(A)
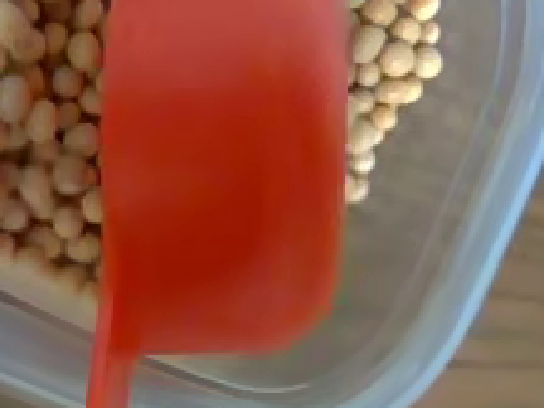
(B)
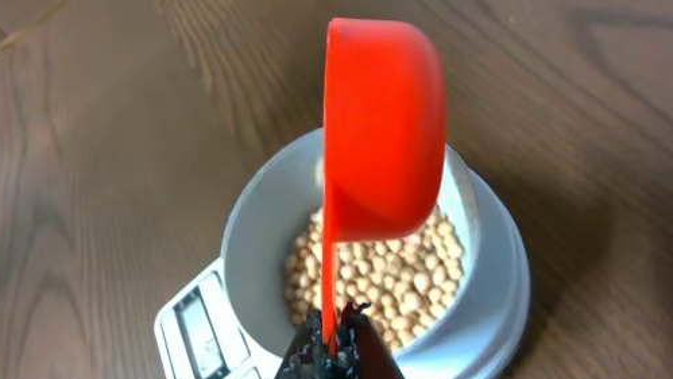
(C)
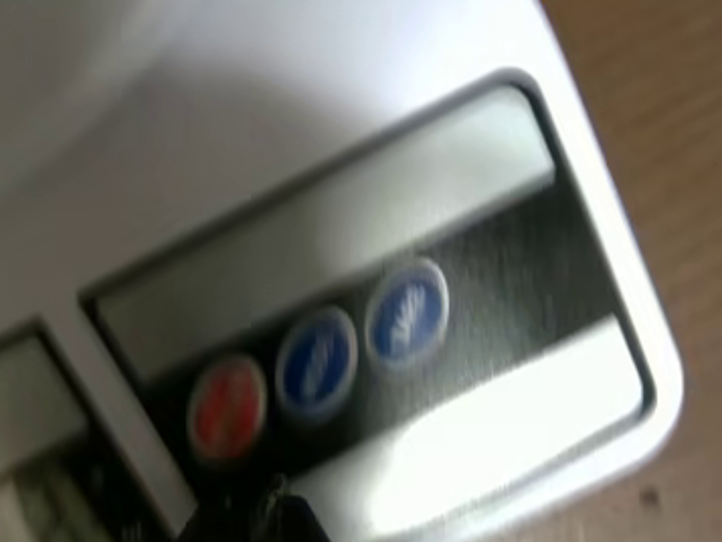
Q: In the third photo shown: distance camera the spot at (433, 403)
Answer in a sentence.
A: The spot at (433, 403) has a depth from the camera of 9.8 centimeters.
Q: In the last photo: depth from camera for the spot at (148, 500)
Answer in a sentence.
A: The camera is separated from the spot at (148, 500) by 9.1 centimeters.
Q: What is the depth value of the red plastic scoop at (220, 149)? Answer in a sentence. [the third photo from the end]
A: The distance between the camera and the red plastic scoop at (220, 149) comes out to 10.1 centimeters.
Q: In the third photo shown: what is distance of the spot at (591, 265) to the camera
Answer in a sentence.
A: The spot at (591, 265) lies at roughly 10.0 centimeters from the camera.
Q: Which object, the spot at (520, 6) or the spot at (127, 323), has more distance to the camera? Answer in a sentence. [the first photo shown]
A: Looking at the spot at (520, 6) and the spot at (127, 323), the one further back is the spot at (520, 6).
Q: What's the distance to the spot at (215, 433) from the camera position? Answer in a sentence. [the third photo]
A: The z-distance from the camera to the spot at (215, 433) is 9.2 centimeters.
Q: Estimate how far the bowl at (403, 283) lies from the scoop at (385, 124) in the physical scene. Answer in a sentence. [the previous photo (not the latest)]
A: The straight-line distance between the scoop at (385, 124) and the bowl at (403, 283) is 12.9 centimeters.
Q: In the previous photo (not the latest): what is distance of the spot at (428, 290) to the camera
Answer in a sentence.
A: Looking through the camera, the spot at (428, 290) is about 20.1 centimeters away.
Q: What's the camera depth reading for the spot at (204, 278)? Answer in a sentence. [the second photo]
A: From where the picture was taken, the spot at (204, 278) is about 29.2 centimeters away.
